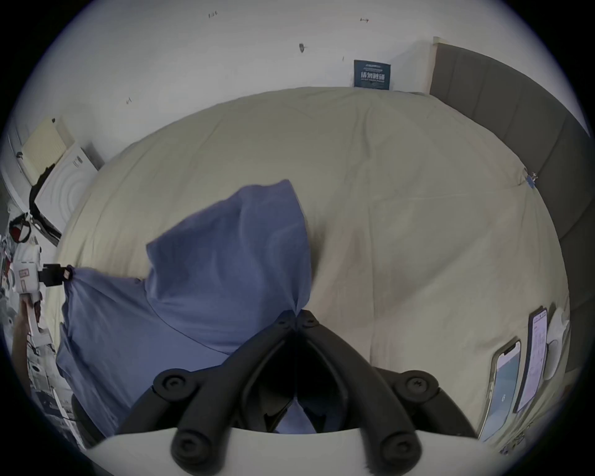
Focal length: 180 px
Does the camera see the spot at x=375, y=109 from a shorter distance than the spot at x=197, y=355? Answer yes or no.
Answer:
no
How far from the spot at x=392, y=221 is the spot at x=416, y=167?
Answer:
About 12.0 cm apart.
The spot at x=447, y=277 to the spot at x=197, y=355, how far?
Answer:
The distance is about 26.1 cm.
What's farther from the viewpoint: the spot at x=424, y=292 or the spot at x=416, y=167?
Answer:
The spot at x=416, y=167, by depth.
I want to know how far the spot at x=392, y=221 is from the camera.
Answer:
Its depth is about 17.2 cm.
